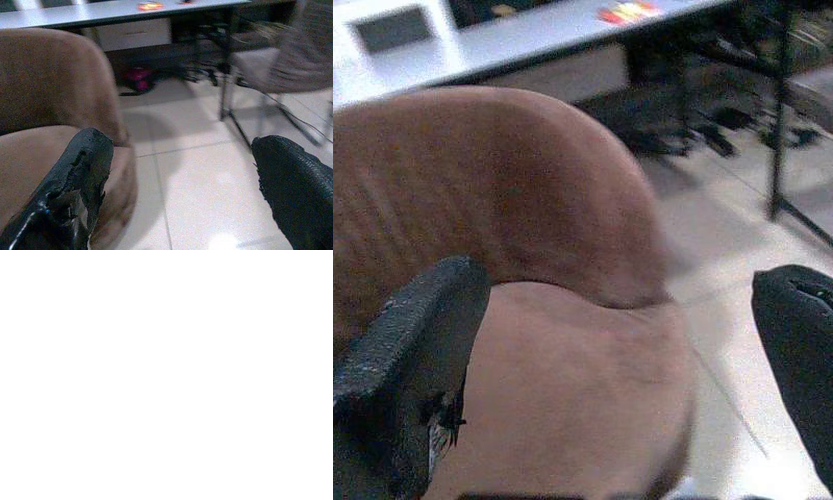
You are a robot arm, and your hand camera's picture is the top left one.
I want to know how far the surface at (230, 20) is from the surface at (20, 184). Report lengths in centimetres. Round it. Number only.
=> 109
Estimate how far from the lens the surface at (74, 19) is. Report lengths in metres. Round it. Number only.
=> 0.91
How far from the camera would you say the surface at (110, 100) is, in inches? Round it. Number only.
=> 25
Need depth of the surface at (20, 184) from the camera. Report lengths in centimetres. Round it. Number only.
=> 60
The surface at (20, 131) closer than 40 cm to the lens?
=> No
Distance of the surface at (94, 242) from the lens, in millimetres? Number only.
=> 643
